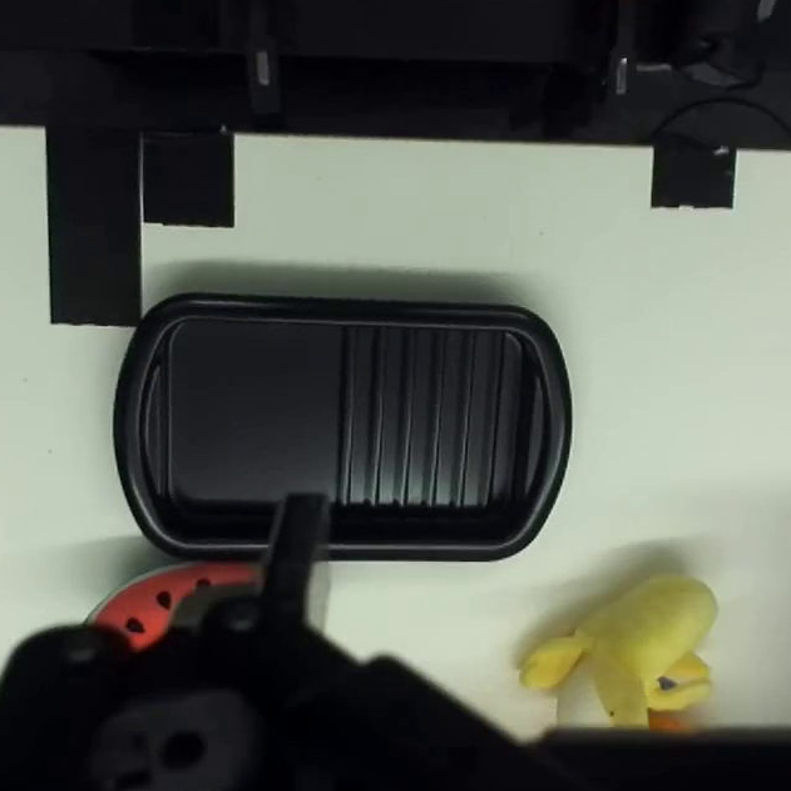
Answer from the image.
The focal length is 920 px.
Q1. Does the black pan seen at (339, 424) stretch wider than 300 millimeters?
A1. no

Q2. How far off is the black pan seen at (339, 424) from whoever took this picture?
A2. 54.4 centimeters

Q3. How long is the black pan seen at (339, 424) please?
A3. 26.4 centimeters

